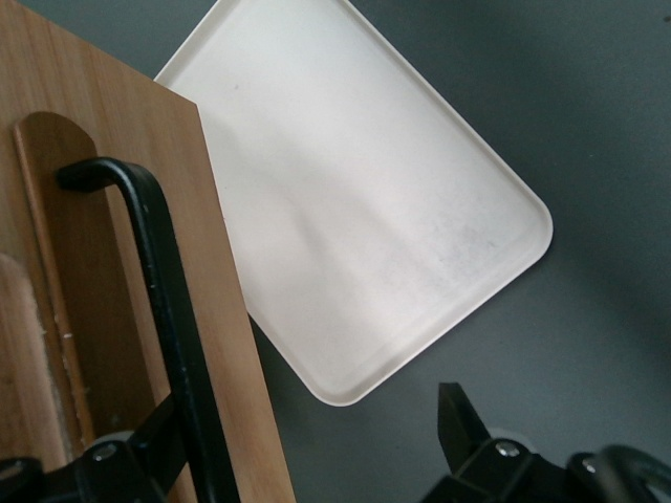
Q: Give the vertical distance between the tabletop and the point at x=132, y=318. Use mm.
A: Its height is 251 millimetres.
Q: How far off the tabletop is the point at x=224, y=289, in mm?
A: Its height is 182 millimetres.
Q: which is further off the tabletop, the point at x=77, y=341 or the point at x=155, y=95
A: It's the point at x=77, y=341.
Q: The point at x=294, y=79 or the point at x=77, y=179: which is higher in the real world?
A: The point at x=77, y=179 is higher.
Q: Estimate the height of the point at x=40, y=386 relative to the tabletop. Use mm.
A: Its height is 285 millimetres.
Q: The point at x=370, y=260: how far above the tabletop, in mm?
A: It's 0 millimetres up.
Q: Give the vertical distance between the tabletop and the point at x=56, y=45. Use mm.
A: It's 248 millimetres up.
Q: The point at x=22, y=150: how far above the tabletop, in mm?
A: It's 275 millimetres up.
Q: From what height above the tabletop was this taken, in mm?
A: It's 371 millimetres up.
